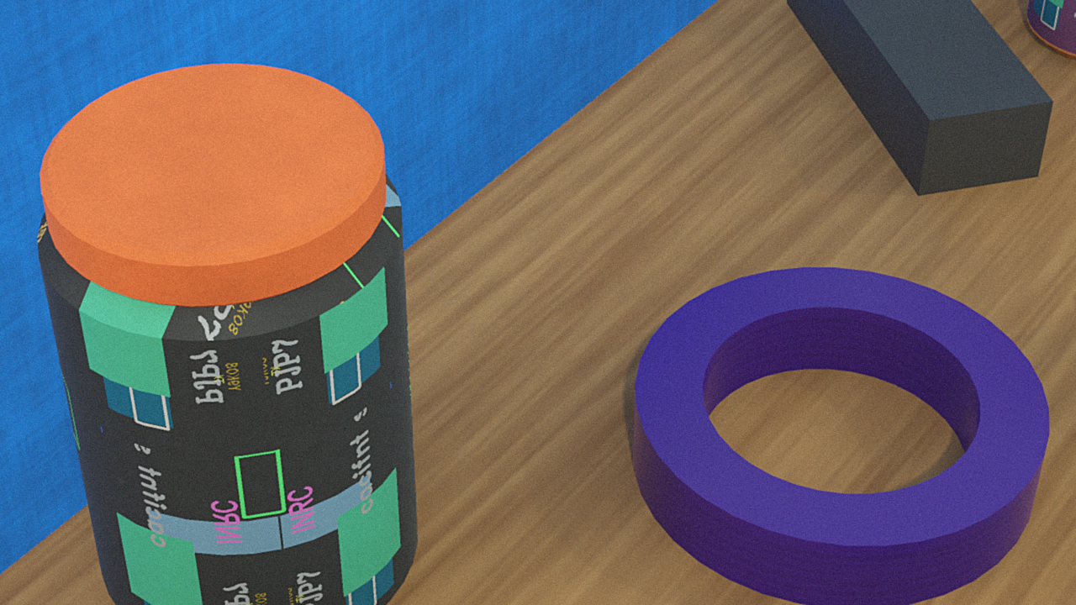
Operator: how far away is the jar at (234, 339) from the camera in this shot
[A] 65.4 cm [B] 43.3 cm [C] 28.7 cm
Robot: [B] 43.3 cm
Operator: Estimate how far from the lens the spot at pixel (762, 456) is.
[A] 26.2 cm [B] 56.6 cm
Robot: [B] 56.6 cm
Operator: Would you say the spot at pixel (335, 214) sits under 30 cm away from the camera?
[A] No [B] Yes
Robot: [A] No
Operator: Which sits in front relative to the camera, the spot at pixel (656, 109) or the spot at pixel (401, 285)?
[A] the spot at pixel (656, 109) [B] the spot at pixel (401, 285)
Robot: [B] the spot at pixel (401, 285)
